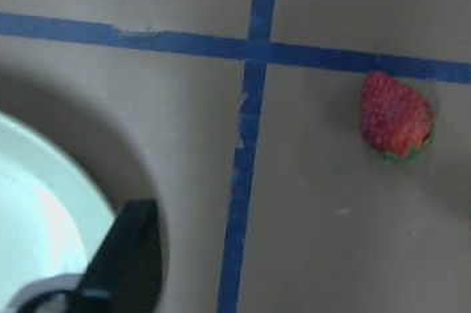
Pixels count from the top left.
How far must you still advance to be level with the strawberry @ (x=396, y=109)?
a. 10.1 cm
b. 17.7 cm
a
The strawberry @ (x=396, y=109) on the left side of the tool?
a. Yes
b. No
b
